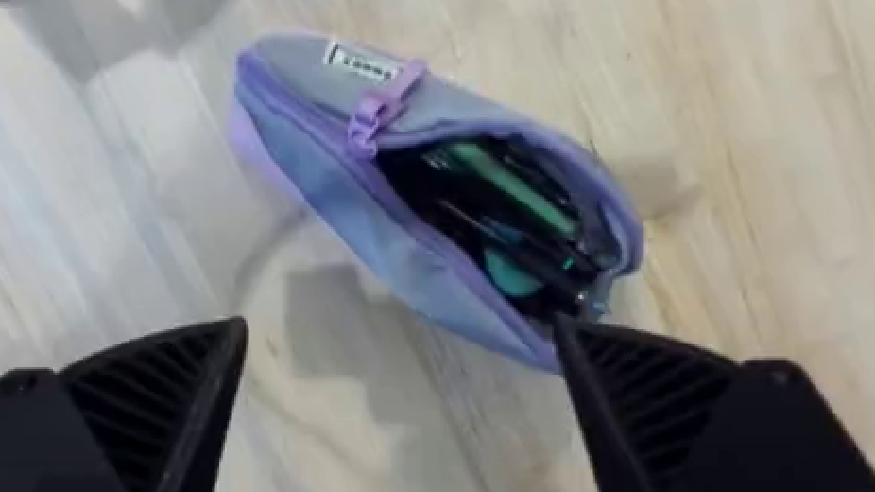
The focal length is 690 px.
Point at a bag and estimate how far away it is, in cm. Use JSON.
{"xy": [350, 122], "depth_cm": 28.4}
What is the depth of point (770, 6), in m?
0.359
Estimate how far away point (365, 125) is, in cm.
28.3
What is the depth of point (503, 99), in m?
0.372
